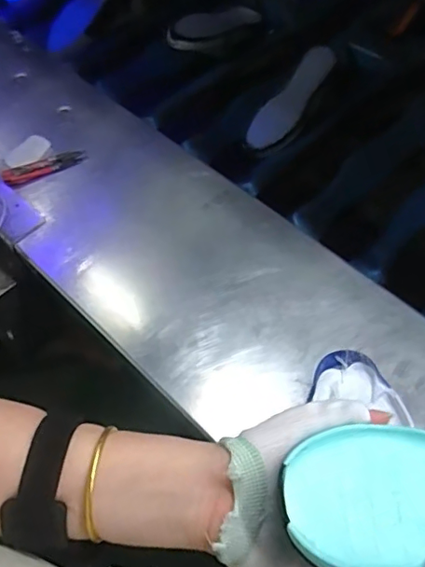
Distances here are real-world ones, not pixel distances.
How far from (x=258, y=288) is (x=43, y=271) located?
9.18 inches

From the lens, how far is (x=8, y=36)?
81.6 cm

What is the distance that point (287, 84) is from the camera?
74.5 centimetres

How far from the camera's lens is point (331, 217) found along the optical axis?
2.267 feet

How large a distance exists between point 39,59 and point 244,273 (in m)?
0.504

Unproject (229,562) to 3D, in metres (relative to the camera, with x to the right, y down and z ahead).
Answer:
(0.009, 0.149, 0.295)

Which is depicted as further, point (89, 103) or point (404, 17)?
point (404, 17)

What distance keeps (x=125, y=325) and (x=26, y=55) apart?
503 millimetres

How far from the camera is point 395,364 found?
517 millimetres

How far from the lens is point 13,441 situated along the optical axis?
11.88 inches

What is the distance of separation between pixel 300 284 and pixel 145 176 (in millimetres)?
237

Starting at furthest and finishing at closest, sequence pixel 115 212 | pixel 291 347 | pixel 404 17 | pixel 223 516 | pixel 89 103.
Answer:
pixel 404 17 → pixel 89 103 → pixel 115 212 → pixel 291 347 → pixel 223 516

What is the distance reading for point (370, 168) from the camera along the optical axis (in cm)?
72.5

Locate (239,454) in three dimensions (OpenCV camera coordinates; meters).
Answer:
(0.014, 0.092, 0.297)

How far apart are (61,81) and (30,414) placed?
1.975ft

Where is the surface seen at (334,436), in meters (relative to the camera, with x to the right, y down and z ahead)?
(0.068, 0.086, 0.310)

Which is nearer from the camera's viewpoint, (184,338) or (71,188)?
(184,338)

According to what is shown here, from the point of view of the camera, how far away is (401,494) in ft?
0.991

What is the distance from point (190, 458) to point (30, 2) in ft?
3.059

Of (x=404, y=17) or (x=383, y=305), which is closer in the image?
(x=383, y=305)

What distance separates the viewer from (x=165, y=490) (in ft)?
0.972

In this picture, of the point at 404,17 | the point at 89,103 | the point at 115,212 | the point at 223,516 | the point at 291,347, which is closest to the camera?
the point at 223,516

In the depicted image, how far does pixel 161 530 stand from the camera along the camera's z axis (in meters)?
0.298
